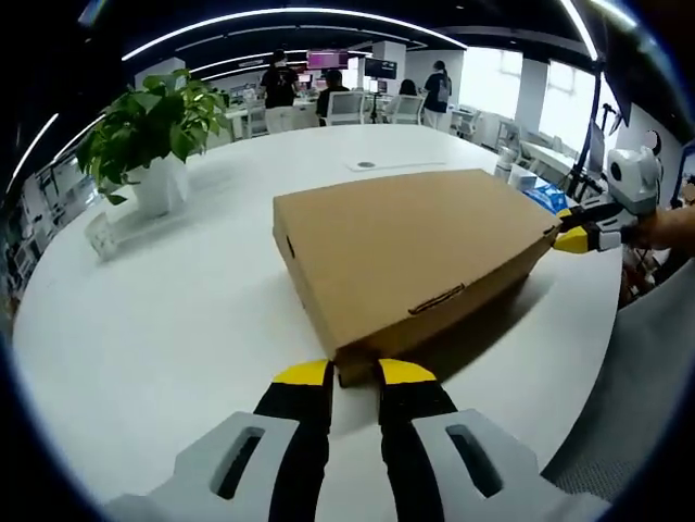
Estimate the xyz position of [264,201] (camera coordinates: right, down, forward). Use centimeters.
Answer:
(-16.4, -10.1, 38.0)

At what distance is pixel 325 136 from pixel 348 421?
0.856m

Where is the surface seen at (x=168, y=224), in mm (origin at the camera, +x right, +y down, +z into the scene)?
(-365, -66, 334)

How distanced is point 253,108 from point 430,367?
3.099m

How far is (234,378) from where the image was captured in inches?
6.24

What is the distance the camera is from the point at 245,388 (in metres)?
0.154

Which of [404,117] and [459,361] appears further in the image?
[404,117]

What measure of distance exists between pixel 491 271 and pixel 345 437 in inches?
6.20

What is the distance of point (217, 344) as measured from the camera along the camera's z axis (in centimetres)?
18.1

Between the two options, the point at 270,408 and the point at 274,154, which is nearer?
the point at 270,408

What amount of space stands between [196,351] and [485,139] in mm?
5200

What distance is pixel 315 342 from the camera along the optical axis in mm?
194

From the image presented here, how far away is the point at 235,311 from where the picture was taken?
0.692 feet

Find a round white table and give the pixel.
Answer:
[141, 337]

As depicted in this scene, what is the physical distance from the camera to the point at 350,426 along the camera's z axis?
5.47 inches

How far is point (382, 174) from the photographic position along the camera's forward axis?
0.479 metres

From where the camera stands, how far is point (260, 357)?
178 millimetres

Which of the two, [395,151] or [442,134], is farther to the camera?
[442,134]
